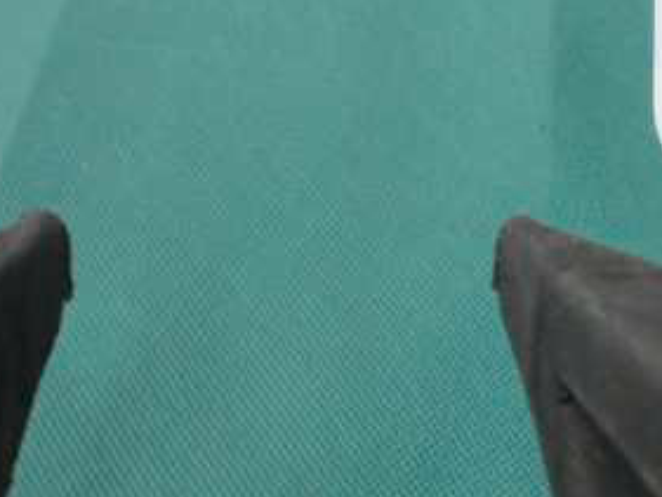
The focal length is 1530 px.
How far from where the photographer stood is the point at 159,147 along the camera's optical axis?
0.325m

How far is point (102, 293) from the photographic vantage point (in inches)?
11.89

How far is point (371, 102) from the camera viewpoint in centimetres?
33.9

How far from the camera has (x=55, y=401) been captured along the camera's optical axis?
28.7 cm

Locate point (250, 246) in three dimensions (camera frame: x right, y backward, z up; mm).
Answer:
(-16, -313, 0)

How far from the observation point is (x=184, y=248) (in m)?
0.310

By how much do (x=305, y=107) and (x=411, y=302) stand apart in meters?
0.054

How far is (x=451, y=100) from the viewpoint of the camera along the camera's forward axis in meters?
0.342

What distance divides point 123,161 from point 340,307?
5.6 cm

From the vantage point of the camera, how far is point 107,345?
295mm

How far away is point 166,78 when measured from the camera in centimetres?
33.6

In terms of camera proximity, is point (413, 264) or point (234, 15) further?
point (234, 15)

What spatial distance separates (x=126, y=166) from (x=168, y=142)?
1.1cm

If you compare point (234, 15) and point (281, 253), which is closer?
point (281, 253)

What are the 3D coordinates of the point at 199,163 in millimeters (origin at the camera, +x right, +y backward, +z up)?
(-28, -323, 18)

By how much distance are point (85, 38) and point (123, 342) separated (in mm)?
79

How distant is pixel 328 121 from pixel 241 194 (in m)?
0.028

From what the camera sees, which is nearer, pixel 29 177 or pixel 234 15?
pixel 29 177

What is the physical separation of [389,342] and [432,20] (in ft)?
0.293

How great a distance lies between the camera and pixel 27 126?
0.323 meters

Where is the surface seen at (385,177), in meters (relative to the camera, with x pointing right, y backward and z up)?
(0.012, -0.327, 0.015)
